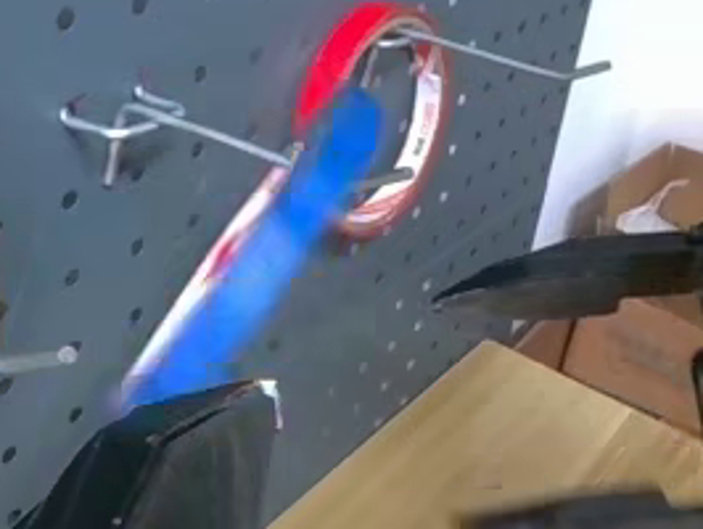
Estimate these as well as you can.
range to the spot at (368, 424): 20.3 inches.
d(the spot at (479, 424), the spot at (368, 424)): 2.3 inches.
spatial distance the spot at (574, 257) to the spot at (326, 329): 10.1 inches.
sensor-to-spot at (574, 257) distance: 11.2 inches.
